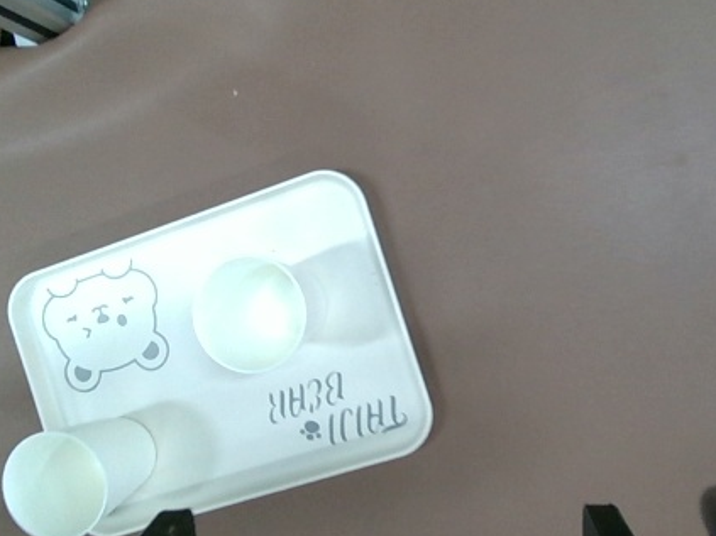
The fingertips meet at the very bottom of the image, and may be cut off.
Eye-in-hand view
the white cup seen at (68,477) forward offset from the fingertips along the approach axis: 26.7 cm
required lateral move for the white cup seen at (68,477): left
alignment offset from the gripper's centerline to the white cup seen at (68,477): left 23.3 cm; down 10.7 cm
